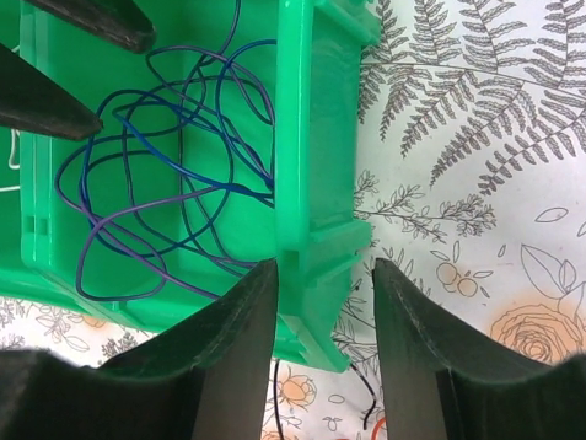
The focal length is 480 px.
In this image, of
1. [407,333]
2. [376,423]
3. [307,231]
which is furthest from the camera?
[376,423]

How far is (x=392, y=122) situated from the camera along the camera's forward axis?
215 millimetres

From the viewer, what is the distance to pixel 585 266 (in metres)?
0.183

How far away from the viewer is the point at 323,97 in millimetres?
168

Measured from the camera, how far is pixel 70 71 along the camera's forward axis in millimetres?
202

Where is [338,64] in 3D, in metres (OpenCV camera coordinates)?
(0.018, -0.060, 0.183)

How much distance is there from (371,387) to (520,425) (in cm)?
19.7

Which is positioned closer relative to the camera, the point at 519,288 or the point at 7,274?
the point at 519,288

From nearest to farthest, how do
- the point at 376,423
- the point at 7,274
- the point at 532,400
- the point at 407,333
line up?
the point at 532,400, the point at 407,333, the point at 376,423, the point at 7,274

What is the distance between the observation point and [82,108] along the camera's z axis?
164 mm

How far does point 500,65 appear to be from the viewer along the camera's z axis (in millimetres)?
193

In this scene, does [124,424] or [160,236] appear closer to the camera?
[124,424]

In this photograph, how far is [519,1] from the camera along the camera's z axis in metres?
0.187

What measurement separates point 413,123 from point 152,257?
14.2cm

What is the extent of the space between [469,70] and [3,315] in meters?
0.342

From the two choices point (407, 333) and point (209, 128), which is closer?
point (407, 333)

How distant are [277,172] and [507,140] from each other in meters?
0.104

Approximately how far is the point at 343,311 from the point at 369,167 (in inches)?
2.75

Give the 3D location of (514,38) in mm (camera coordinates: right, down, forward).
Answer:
(91, -75, 189)

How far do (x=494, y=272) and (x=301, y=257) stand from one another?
9.5 cm

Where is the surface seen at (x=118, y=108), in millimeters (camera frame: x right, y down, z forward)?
(-78, -50, 221)

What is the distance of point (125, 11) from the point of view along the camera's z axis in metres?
0.135

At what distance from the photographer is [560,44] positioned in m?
0.182
